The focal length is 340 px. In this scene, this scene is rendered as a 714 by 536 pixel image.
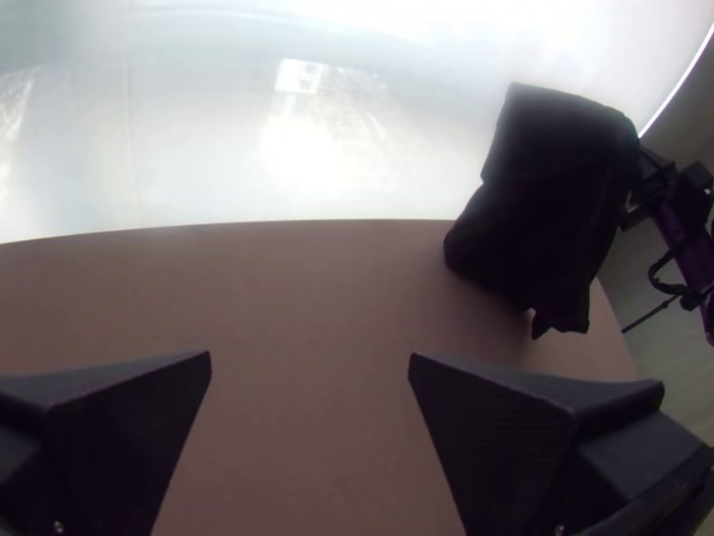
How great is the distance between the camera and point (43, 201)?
38.1 cm

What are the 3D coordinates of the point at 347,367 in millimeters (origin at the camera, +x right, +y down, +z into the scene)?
(-8, 105, 352)

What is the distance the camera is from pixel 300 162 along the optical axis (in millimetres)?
530

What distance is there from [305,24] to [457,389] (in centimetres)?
42.2

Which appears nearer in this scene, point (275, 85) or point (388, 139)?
point (275, 85)

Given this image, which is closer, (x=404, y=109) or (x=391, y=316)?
(x=391, y=316)

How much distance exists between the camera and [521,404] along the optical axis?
59 millimetres

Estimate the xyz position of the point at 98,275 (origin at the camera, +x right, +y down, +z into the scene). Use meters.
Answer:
(-0.273, 0.007, 0.289)

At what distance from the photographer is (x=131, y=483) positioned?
53mm

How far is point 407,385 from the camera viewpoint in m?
0.37

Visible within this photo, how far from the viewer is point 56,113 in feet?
0.97

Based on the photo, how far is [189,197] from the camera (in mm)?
512

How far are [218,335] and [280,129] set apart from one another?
310mm

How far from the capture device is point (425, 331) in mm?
419

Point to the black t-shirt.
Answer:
(551, 200)

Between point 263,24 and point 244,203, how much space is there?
1.052 feet

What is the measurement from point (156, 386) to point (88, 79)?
0.46 metres

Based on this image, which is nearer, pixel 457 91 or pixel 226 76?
pixel 226 76
